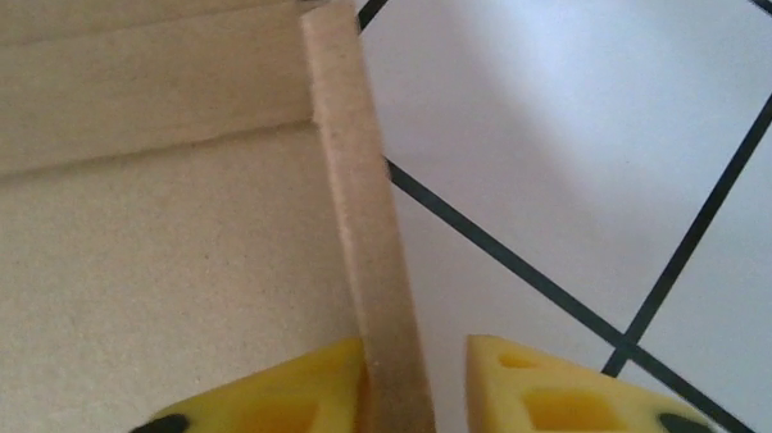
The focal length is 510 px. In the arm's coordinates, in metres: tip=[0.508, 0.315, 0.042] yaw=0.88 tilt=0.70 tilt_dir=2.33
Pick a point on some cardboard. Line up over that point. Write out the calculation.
Cardboard: at (198, 226)
Where the gripper would land: (421, 363)
Offset right in the image ≈ -0.048 m
Offset up in the image ≈ 0.028 m
Image right, in the arm's axes = (cos(yaw), sin(yaw)) = (cos(0.88), sin(0.88)) = (0.637, 0.771)
Image up, in the arm's axes = (-sin(yaw), cos(yaw)) = (-0.771, 0.637)
Move = offset right × image right + offset up × image up = -0.048 × (0.637, 0.771) + 0.028 × (-0.771, 0.637) = (-0.052, -0.019) m
Target = tip + move = (0.508, 0.315) + (-0.052, -0.019) = (0.456, 0.296) m
Length of the move = √((-0.052)² + (-0.019)²) = 0.055 m
Lined up already (within 0.02 m)? 0.055 ≥ 0.02, so no
